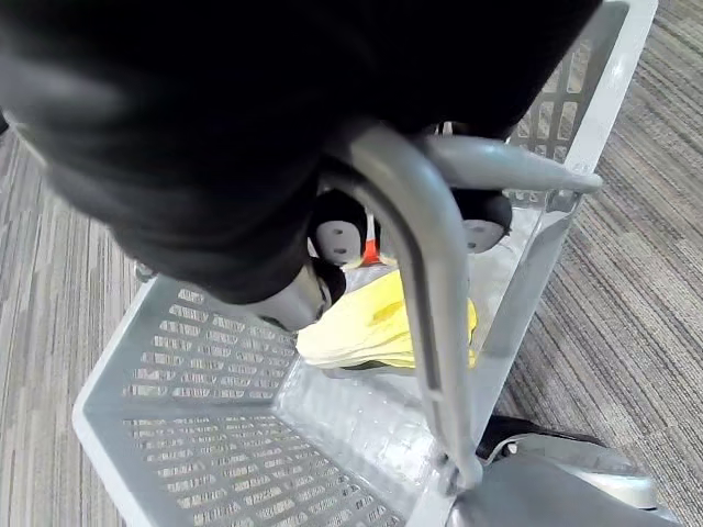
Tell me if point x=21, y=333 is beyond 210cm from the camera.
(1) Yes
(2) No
(2)
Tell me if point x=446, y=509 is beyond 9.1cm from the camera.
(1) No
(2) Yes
(2)
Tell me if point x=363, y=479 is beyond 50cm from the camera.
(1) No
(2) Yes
(1)
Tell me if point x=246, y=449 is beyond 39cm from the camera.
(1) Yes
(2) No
(2)
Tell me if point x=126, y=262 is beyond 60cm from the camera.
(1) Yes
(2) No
(1)
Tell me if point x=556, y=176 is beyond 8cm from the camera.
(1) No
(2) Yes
(2)
